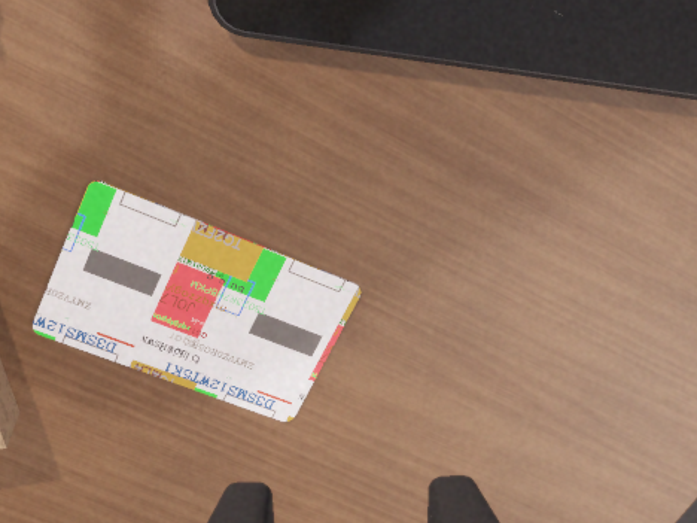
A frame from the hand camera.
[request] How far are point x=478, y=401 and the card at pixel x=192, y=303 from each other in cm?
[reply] 9.8 cm
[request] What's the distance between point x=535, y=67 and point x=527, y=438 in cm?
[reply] 12.8 cm
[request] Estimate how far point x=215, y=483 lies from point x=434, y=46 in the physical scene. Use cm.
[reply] 16.1 cm
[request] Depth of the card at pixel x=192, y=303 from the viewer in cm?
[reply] 31.7 cm
